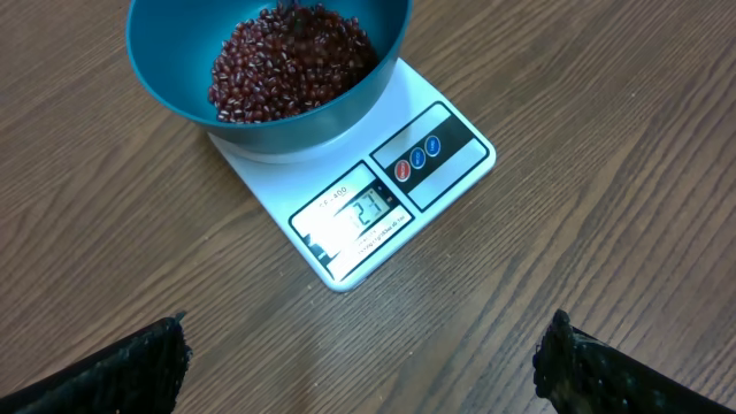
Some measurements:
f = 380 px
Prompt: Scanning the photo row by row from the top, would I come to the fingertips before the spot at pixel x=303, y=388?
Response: Yes.

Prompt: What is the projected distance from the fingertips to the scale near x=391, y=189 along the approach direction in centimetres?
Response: 16.7 centimeters.

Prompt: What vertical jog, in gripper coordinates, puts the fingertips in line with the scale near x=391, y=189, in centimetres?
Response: Down 3.0 centimeters.

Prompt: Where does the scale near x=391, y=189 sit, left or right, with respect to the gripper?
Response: Right.

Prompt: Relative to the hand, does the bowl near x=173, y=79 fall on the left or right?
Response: Left.

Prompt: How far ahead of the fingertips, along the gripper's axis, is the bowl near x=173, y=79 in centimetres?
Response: 17.4 centimeters.

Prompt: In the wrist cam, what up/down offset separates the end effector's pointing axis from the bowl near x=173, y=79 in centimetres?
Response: Up 4.2 centimeters.

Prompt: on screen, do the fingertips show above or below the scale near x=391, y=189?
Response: Below.

